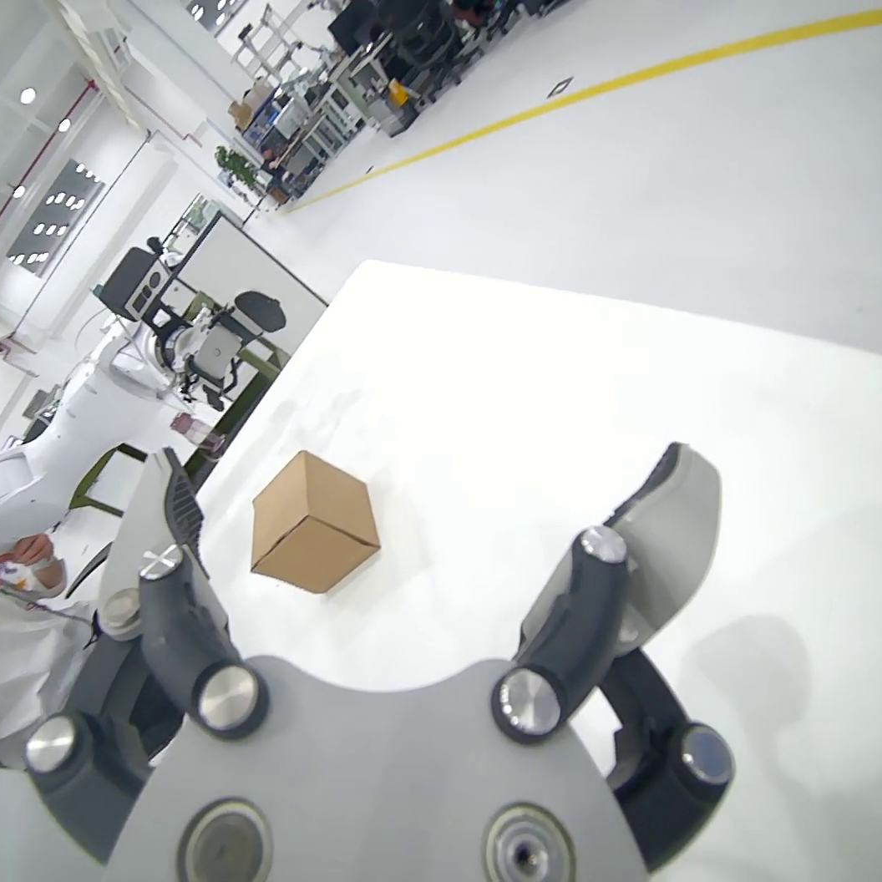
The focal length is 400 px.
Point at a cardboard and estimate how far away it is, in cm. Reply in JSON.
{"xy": [313, 522], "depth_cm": 31.8}
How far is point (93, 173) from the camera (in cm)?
518.5
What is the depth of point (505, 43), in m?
2.928
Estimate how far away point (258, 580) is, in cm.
47.9
